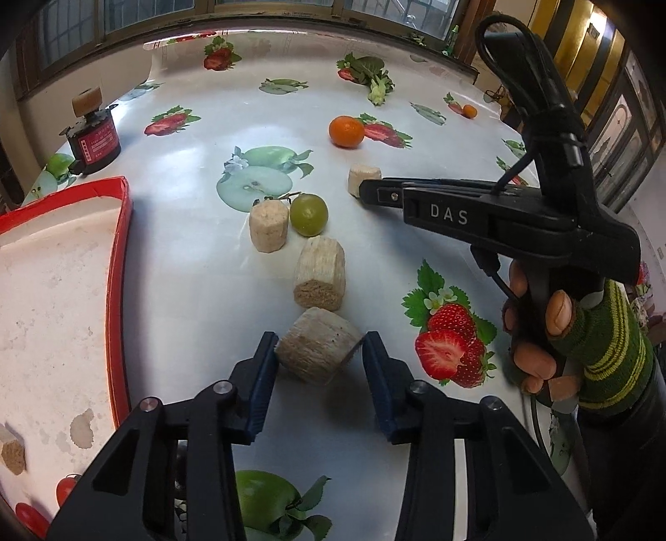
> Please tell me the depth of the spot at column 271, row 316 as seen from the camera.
Around 14.0 cm.
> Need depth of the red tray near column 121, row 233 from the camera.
12.1 cm.
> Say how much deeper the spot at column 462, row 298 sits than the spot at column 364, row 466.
6.5 cm.
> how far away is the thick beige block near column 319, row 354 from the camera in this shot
Roughly 10.2 cm.
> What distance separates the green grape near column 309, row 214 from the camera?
The camera is 16.0 cm from the green grape near column 309, row 214.
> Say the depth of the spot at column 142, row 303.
Roughly 12.8 cm.
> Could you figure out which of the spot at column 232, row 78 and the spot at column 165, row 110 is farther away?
The farther one is the spot at column 232, row 78.
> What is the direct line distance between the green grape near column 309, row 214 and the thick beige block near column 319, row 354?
~9.1 cm
